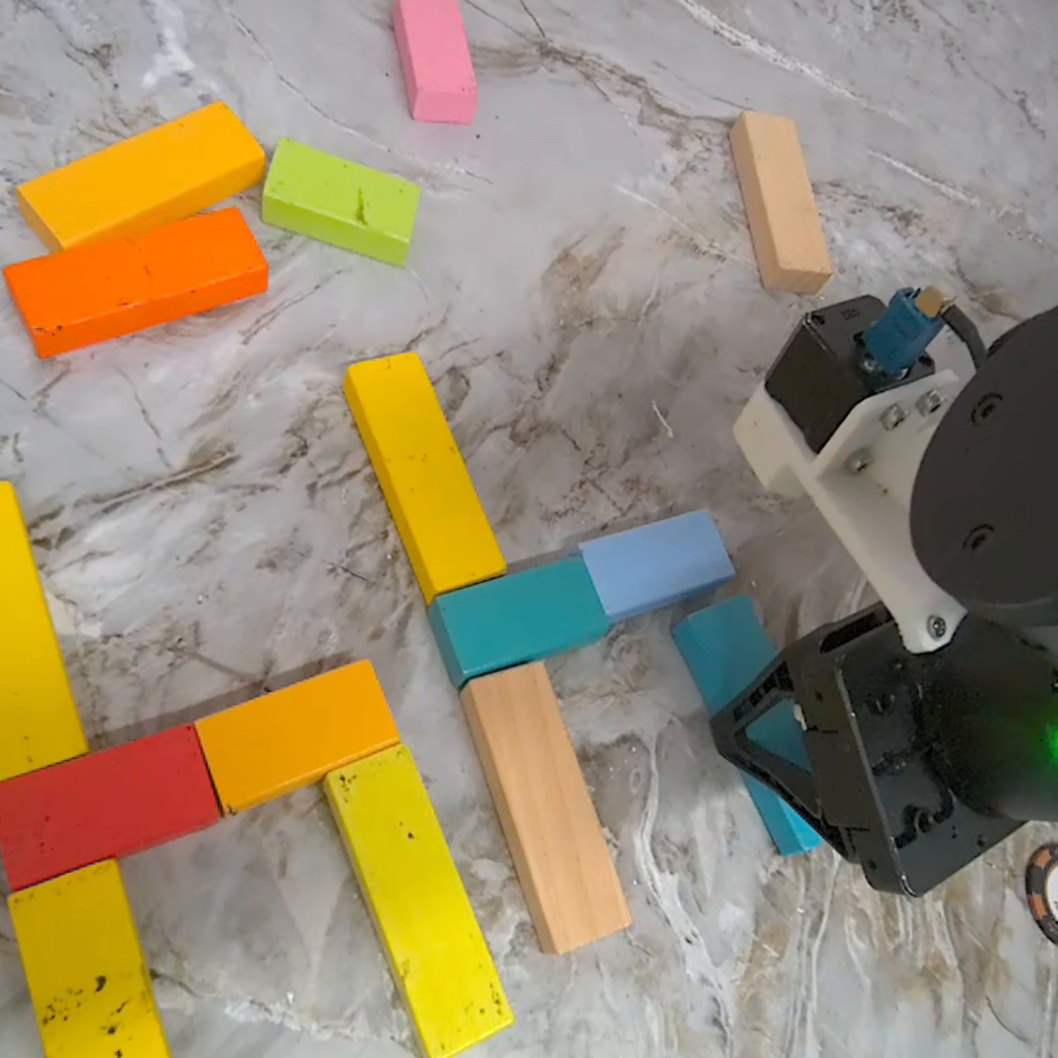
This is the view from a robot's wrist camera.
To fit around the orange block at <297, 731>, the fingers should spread 3 cm.
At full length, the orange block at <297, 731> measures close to 6 cm.
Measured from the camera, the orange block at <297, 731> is 28 cm away.
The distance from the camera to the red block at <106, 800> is 26 cm.
